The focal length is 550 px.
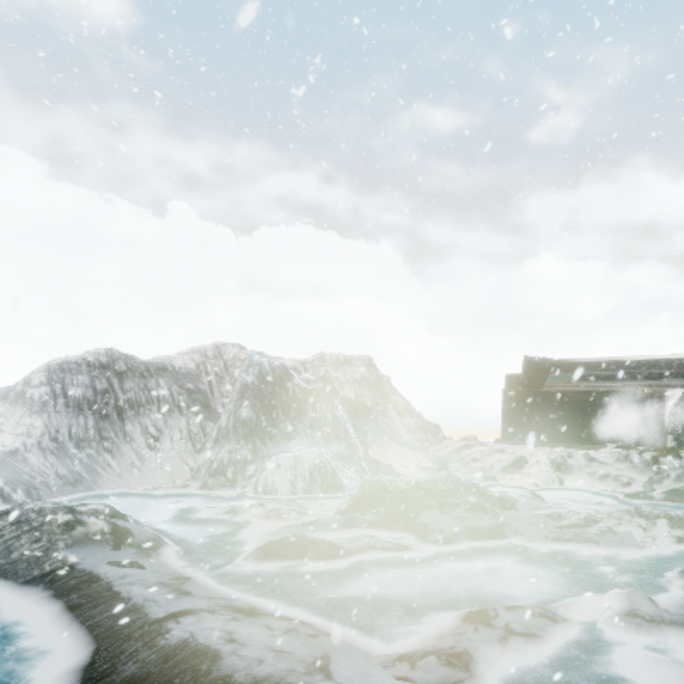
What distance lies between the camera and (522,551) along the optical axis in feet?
36.6

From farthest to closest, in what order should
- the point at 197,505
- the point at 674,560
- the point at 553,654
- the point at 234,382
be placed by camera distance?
the point at 234,382 → the point at 197,505 → the point at 674,560 → the point at 553,654

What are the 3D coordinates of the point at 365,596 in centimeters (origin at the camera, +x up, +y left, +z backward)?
(-451, -42, -908)

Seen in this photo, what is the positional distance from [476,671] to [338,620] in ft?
8.71

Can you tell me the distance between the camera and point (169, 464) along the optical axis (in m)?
21.4

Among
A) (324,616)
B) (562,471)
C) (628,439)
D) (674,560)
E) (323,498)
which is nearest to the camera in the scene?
(324,616)

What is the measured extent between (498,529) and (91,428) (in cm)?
1585

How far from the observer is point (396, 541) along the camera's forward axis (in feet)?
38.8

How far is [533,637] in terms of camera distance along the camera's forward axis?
6.60 m

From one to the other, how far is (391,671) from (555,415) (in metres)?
23.2

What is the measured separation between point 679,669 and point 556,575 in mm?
4195

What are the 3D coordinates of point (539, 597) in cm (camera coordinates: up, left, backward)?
(-457, -350, -880)

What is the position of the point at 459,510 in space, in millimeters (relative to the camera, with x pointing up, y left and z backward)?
(-4354, -2994, -13137)

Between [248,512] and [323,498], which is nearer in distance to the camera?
[248,512]

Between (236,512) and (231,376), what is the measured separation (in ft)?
44.3

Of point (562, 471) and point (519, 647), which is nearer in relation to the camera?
point (519, 647)

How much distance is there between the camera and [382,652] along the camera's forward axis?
651cm

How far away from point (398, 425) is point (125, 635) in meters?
21.7

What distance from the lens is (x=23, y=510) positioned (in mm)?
11897

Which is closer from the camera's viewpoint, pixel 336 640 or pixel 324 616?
pixel 336 640

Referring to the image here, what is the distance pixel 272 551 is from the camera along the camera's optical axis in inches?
417

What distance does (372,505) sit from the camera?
13.9 meters

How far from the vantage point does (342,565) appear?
33.8ft
